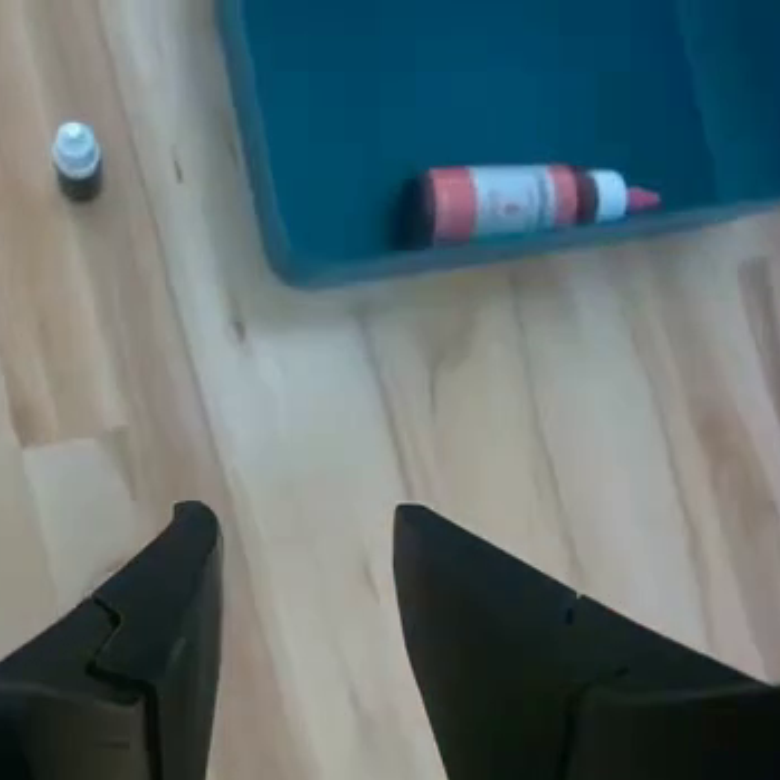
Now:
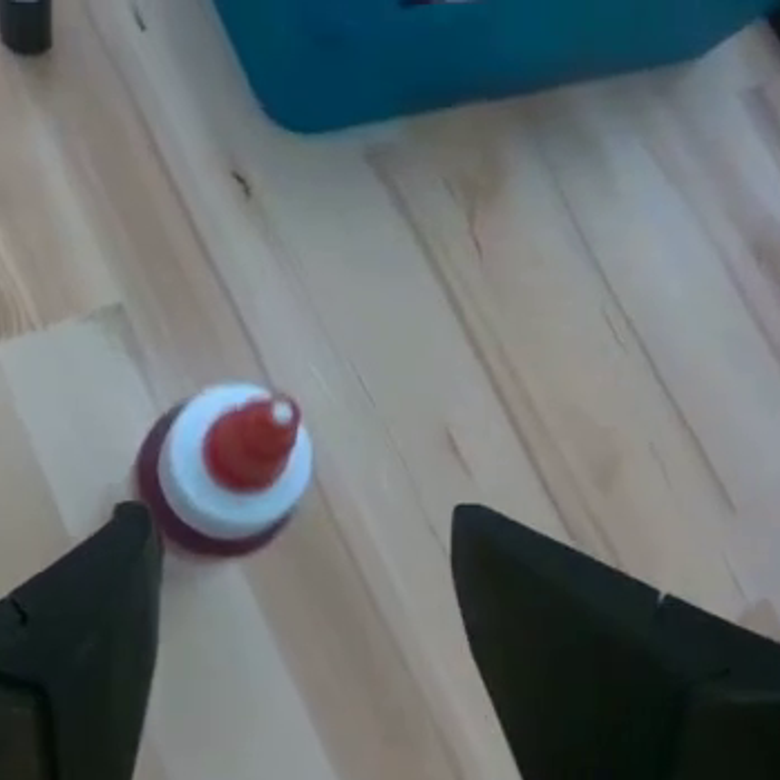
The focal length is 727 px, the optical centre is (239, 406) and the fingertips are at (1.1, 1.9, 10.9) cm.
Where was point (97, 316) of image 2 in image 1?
[103, 436]
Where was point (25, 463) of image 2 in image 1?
[35, 546]
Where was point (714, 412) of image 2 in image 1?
[609, 567]
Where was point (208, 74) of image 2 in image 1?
[229, 226]
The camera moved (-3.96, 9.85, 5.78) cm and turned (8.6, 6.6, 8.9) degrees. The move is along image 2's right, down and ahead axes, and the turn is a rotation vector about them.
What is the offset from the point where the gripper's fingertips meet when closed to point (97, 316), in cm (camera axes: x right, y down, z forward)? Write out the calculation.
Match in image 1: (103, 436)
Lens distortion: small
Corrected for the turn = (103, 436) rotated by (-8.6, -6.6, -8.9) degrees = (26, 578)
Disparity in y = 578 - 316 = 262 px
Pixels from centre = 578 - 406 = 172 px
Depth = (focal length * move down - pixels from centre * move ahead) / disparity = (727 * 9.85 - 172 * 5.78) / 262 = (7160.95 - 994.16) / 262 = 6166.79 / 262 = 23.5 cm
Right of the camera = (x - centre x) * depth / focal length = (97 - 239) * 23.5 / 727 = -4.6 cm
Down from the camera = (y - centre y) * depth / focal length = (316 - 406) * 23.5 / 727 = -2.9 cm
From the fingertips = (right, down, depth) - fingertips = (-4.6, -2.9, 23.5) - (1.1, 1.9, 10.9) = (-5.7, -4.8, 12.6) cm
Between the fingers? no
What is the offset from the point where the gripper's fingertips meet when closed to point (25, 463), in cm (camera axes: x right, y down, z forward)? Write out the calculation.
Match in image 1: (35, 546)
Lens distortion: small
Corrected for the turn = (35, 546) rotated by (-8.6, -6.6, -8.9) degrees = (-35, 711)
Disparity in y = 711 - 463 = 248 px
Pixels from centre = 711 - 406 = 305 px
Depth = (focal length * move down - pixels from centre * move ahead) / disparity = (727 * 9.85 - 305 * 5.78) / 248 = (7160.95 - 1762.9) / 248 = 5398.05 / 248 = 21.8 cm
Right of the camera = (x - centre x) * depth / focal length = (25 - 239) * 21.8 / 727 = -6.4 cm
Down from the camera = (y - centre y) * depth / focal length = (463 - 406) * 21.8 / 727 = 1.7 cm
From the fingertips = (right, down, depth) - fingertips = (-6.4, 1.7, 21.8) - (1.1, 1.9, 10.9) = (-7.5, -0.2, 10.9) cm
Between the fingers? no
